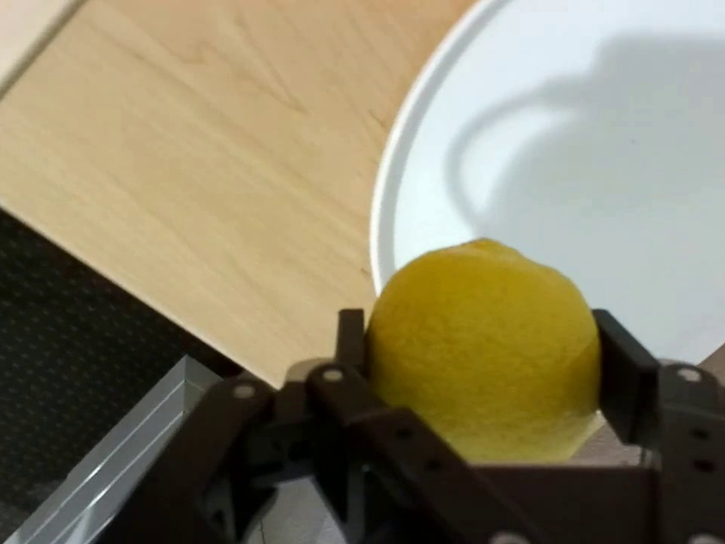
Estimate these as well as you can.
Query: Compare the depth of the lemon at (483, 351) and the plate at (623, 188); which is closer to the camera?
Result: The lemon.
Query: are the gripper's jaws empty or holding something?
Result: holding something
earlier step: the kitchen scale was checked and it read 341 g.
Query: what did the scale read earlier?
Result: the scale read 341 g.
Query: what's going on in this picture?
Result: a black gripper is holding a yellow lemon by the edge of a white plate, with a light wooden surface beside it.
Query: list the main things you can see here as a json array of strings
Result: ["lemon", "white plate", "black gripper", "light wooden surface", "dark patterned surface", "silver metal piece"]
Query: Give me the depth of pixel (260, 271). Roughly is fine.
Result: ~10 in.
